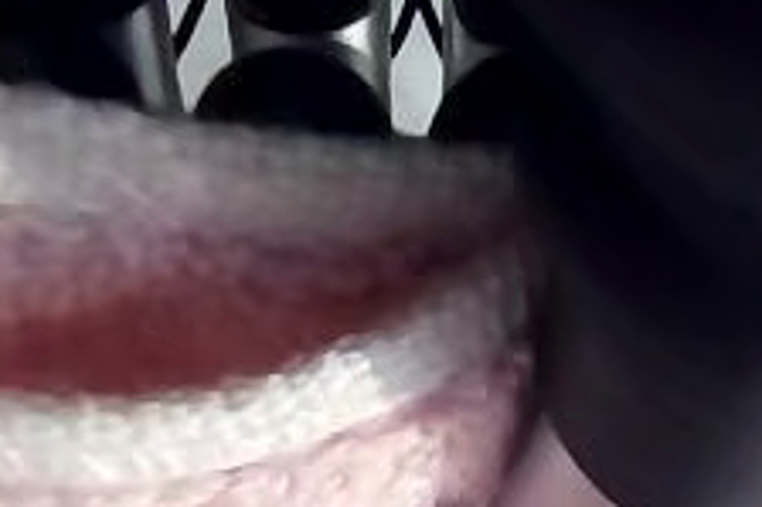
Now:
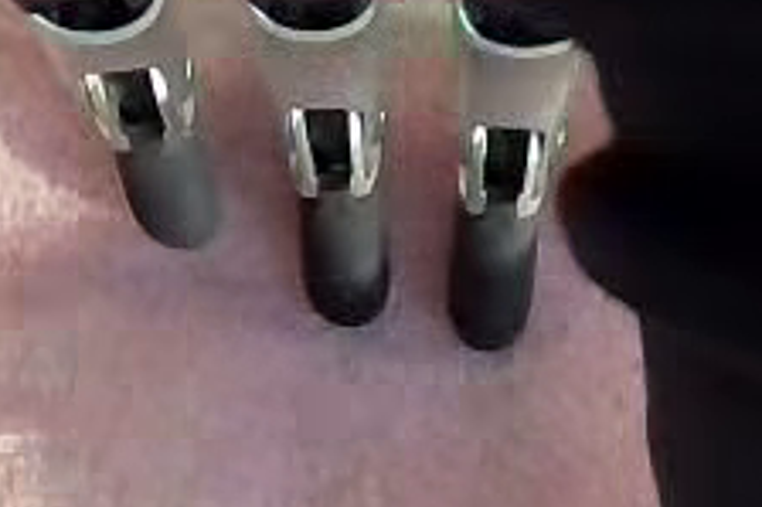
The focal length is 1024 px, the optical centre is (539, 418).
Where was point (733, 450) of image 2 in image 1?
on the gripper
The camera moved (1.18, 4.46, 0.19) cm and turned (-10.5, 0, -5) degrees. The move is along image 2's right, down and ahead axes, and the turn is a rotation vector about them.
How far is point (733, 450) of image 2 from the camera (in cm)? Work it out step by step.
Same point in image 1: it moves with the camera, so can't triangulate
Estimated depth ≈ 6.3 cm
